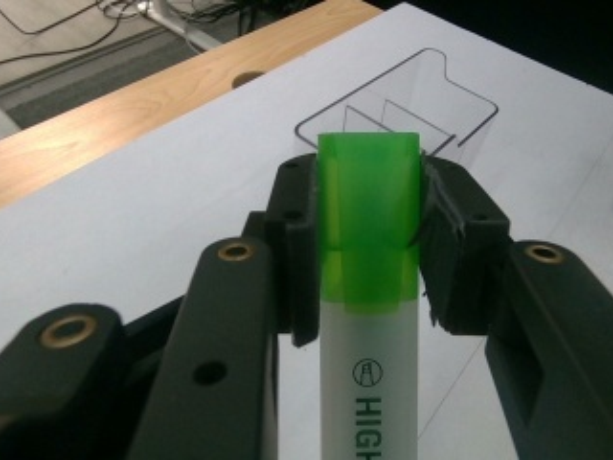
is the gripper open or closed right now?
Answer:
closed on an object
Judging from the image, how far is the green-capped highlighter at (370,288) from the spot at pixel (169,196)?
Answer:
24.9 centimetres
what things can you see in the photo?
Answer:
a black gripper, a highlighter with a green cap, a clear plastic holder, a white surface, a wooden table edge and some cables.
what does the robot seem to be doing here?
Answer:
picking up or placing a highlighter
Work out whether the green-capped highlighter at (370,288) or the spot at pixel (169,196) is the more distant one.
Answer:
the spot at pixel (169,196)
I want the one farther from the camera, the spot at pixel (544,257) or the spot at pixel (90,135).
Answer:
the spot at pixel (90,135)
